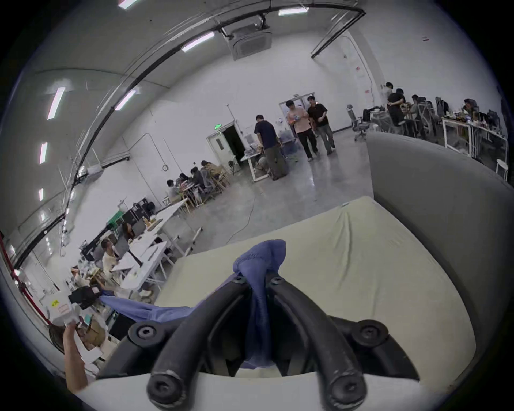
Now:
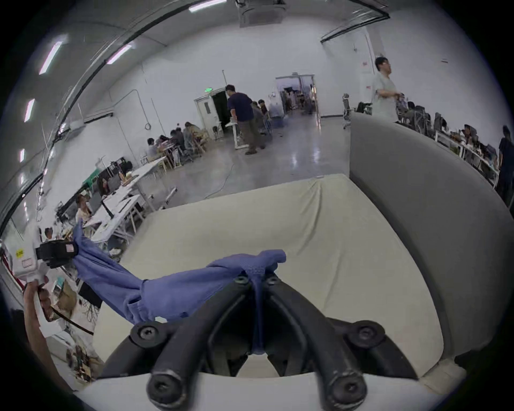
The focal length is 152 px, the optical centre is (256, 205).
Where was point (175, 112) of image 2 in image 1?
[189, 150]
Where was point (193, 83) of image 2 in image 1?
[202, 121]
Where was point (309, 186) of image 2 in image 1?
[337, 217]
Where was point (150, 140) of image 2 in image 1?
[170, 182]
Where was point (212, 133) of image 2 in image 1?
[229, 168]
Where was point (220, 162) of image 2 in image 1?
[241, 197]
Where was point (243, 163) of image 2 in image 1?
[265, 195]
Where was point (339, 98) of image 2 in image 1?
[343, 111]
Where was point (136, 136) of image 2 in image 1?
[155, 178]
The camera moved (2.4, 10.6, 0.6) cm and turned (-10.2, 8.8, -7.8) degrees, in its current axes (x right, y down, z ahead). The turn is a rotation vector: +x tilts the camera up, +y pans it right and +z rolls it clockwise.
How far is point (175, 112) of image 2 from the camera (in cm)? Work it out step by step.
Match in image 1: (189, 150)
Lens distortion: too large to triangulate
Estimated depth: about 533.2 cm
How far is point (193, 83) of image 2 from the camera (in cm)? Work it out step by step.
Match in image 1: (202, 121)
Lens distortion: too large to triangulate
Estimated depth: about 464.2 cm
